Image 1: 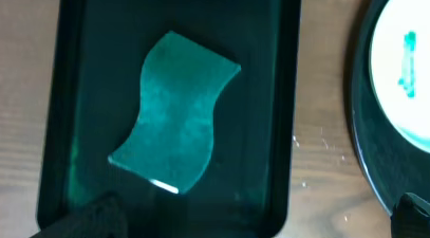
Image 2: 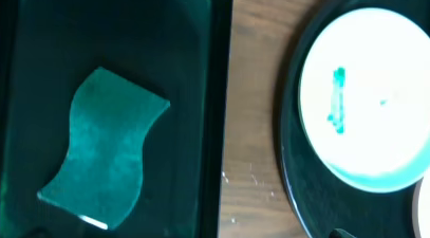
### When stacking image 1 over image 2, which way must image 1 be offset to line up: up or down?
Down.

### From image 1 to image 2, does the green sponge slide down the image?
Yes.

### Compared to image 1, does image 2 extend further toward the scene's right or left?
Right.

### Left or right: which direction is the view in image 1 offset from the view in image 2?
Left.

